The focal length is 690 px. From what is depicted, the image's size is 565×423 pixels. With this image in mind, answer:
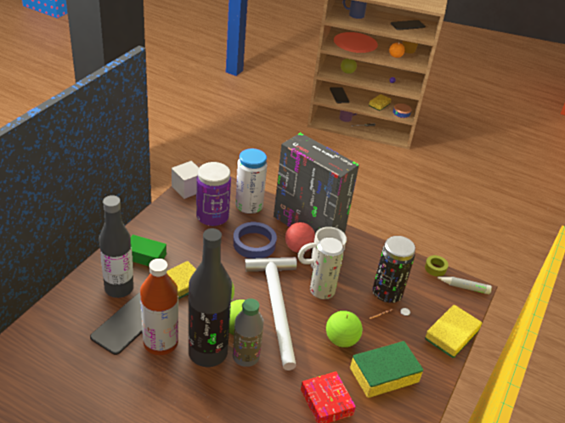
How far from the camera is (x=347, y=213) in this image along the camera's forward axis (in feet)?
5.08

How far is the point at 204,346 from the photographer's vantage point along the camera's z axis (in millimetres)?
1244

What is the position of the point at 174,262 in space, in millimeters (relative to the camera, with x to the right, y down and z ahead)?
(-234, 111, 1485)

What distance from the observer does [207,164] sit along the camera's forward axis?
1.54 meters

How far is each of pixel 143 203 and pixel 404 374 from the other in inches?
37.71

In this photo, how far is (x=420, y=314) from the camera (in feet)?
4.72

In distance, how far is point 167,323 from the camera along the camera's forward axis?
1.24 m

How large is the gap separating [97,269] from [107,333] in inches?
7.26

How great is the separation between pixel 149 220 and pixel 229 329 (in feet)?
1.30

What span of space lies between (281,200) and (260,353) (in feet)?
1.32

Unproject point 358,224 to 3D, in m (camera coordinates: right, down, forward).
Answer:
(0.324, 0.056, 2.916)

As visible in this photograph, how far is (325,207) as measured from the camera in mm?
1498

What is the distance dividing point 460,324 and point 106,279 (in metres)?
0.72

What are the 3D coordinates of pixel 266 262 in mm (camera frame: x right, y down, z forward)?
(-35, 109, 1477)

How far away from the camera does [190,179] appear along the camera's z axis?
5.349ft

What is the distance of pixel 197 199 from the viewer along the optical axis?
1.56m

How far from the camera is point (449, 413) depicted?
7.327 ft

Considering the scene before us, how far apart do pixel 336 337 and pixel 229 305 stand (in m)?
0.24
